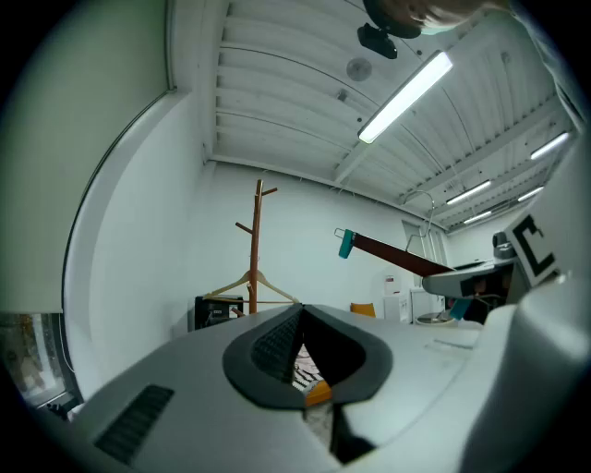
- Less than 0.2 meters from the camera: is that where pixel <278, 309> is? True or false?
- True.
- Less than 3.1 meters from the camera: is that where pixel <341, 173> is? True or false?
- True.
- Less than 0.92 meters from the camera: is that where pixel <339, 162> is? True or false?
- False.
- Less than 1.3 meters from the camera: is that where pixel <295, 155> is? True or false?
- False.
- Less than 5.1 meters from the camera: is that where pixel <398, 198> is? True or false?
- True.
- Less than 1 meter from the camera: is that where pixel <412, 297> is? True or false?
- False.
